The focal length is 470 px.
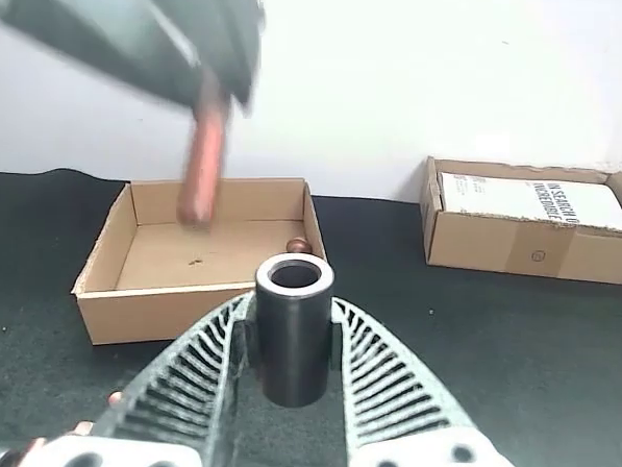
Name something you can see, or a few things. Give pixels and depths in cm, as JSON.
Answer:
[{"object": "open brown cardboard box", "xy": [163, 309], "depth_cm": 30.0}, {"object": "black cylindrical sleeve", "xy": [294, 350], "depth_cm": 12.3}]

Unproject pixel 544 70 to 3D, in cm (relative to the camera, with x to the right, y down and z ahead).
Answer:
(20.6, -14.4, 42.1)

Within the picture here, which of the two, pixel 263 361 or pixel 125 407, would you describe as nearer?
pixel 125 407

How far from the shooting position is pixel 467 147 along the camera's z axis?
1.519 ft

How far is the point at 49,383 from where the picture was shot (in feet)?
0.932

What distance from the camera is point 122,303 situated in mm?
292

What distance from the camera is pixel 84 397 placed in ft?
0.904

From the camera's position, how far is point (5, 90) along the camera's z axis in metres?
0.477

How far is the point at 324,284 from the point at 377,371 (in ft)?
0.087

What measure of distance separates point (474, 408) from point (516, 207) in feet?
0.613

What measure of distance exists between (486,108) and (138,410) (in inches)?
16.93

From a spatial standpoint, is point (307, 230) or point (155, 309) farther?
point (307, 230)

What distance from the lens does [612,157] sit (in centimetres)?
45.7

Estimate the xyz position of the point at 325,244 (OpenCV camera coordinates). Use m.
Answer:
(0.013, 0.010, 0.410)

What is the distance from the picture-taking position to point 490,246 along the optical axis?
37.7 cm

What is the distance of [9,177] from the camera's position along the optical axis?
20.33 inches

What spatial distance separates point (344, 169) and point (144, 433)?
0.420 meters

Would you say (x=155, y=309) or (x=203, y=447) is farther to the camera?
(x=155, y=309)
